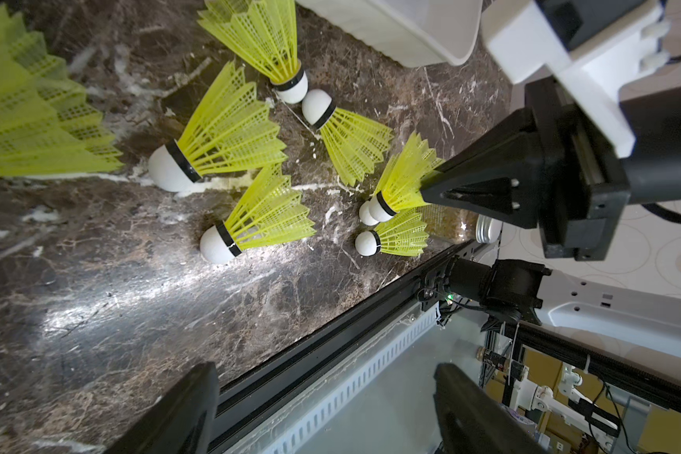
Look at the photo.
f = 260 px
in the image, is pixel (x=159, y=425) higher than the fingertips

No.

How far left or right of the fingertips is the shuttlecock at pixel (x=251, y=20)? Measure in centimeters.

Left: 4.1 cm.

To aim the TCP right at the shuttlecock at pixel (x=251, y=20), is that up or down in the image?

Up.

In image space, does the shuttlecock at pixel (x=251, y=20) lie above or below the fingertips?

Above.

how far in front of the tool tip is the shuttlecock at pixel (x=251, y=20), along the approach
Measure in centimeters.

Approximately 11.8 cm.

